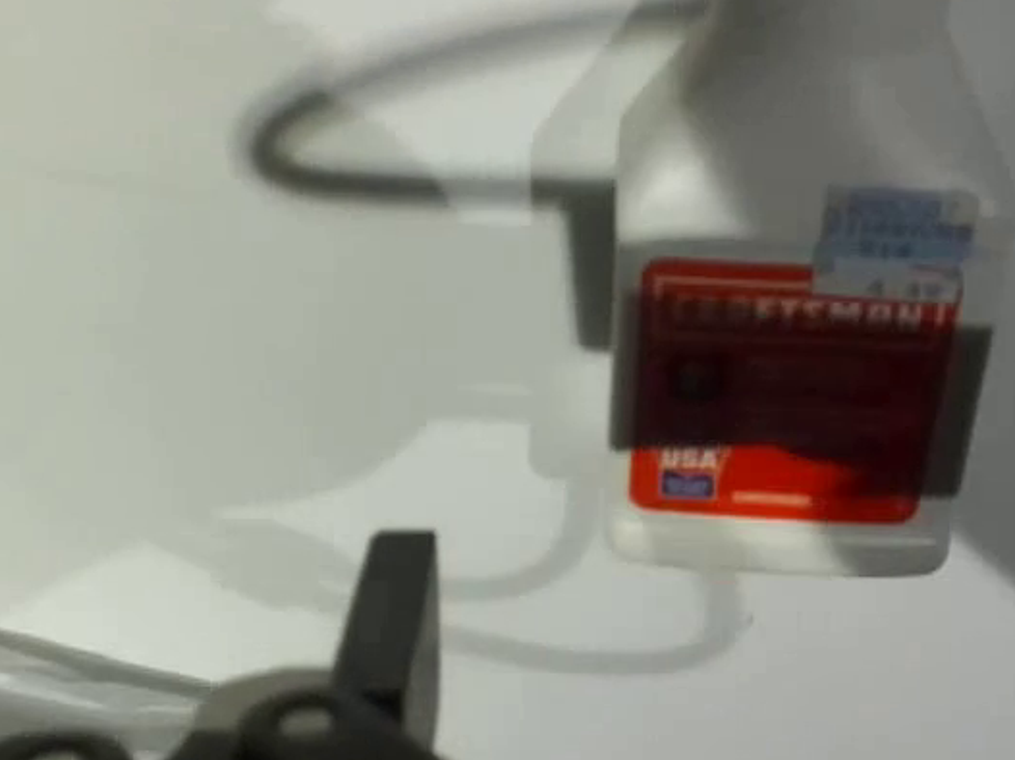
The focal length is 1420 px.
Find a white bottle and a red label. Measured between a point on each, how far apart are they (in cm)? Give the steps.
White bottle: at (811, 170), depth ≈ 19.4 cm
Red label: at (786, 377), depth ≈ 20.8 cm
Gap in the image plane ≈ 2.8 cm
Depth gap = 20.8 - 19.4 = 1.4 cm
Straight-line distance = √(gap in the image plane² + depth gap²) = √(2.8² + 1.4²) = 3.1 cm
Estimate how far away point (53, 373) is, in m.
0.26
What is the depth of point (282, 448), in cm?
26.3
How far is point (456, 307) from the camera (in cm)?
24.5
